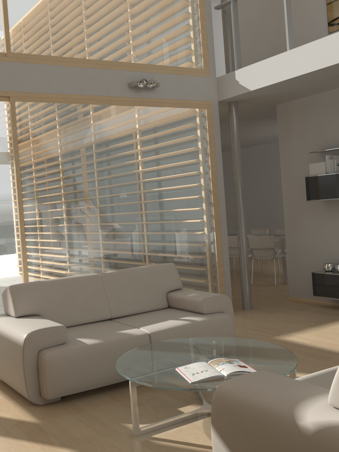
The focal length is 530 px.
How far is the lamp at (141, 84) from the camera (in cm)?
614.4
